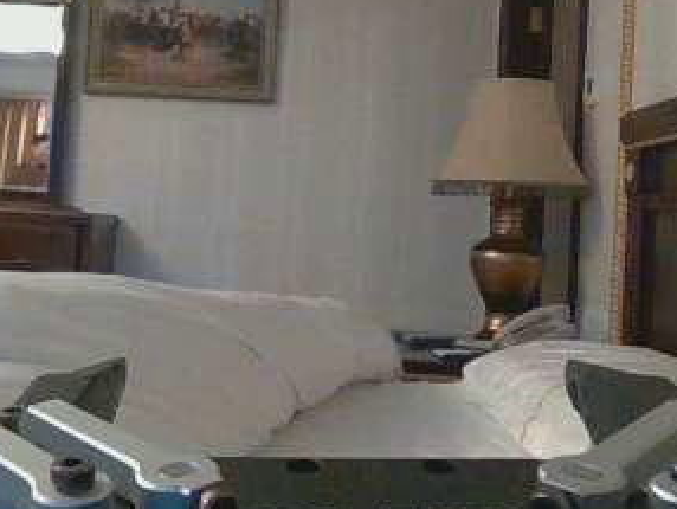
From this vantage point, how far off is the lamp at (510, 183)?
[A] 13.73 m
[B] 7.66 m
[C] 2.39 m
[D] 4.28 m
C
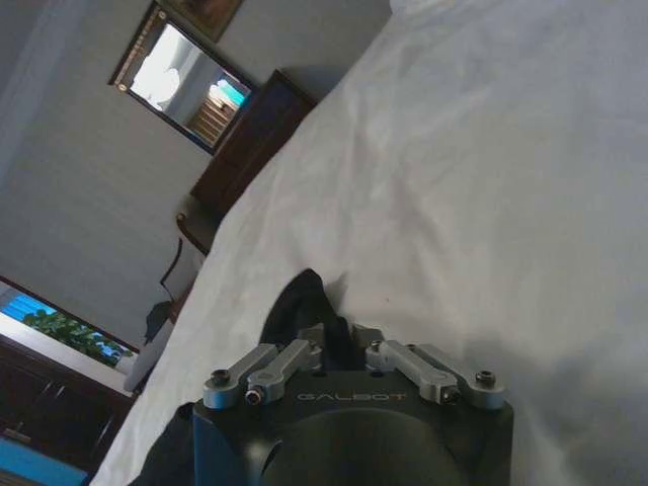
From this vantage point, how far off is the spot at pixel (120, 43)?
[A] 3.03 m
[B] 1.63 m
A
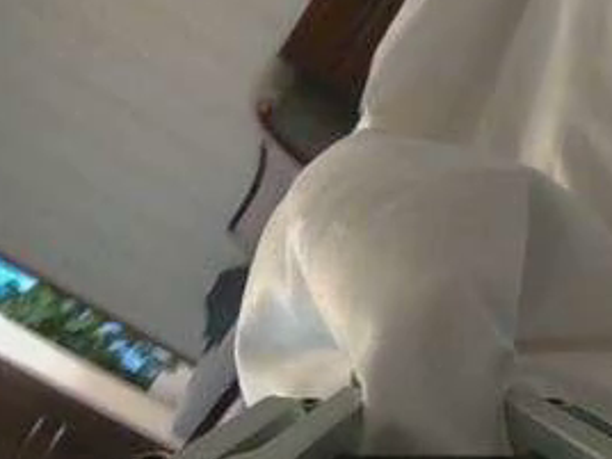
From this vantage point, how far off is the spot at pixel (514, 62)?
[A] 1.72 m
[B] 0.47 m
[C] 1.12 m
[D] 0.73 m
B
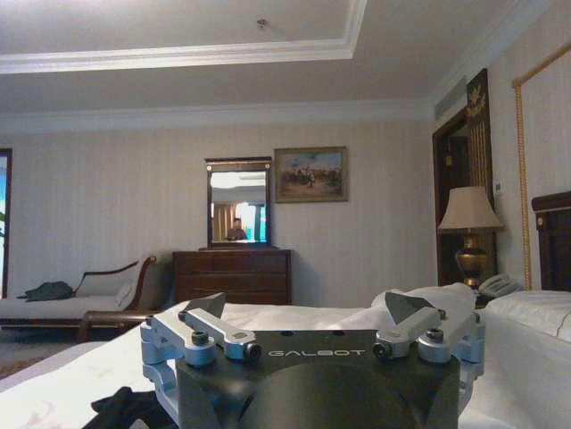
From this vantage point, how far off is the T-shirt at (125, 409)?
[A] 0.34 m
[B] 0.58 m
B
